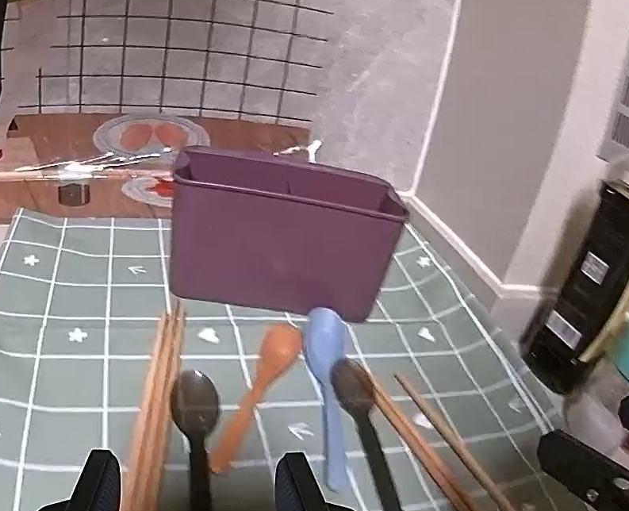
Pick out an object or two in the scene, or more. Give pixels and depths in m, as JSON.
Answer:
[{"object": "holder", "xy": [273, 244], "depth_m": 0.382}]

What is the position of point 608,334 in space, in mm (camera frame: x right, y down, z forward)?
(276, 57, 387)

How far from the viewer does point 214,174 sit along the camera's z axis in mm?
424

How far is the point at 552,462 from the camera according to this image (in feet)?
0.567

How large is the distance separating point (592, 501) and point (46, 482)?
0.267 m

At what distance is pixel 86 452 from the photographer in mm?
243

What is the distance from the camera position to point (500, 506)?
28.3cm

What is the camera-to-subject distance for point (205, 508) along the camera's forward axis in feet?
0.772

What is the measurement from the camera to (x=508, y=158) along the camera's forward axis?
451mm

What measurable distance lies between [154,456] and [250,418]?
70mm

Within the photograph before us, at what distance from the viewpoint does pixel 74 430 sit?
254 mm

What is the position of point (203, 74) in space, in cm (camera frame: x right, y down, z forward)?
(-10.1, -18.4, 45.9)

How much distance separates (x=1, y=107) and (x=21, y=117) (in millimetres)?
24

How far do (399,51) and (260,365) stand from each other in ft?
1.236

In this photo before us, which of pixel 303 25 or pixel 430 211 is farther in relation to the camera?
pixel 430 211

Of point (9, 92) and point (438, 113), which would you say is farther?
point (438, 113)

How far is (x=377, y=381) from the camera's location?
368mm
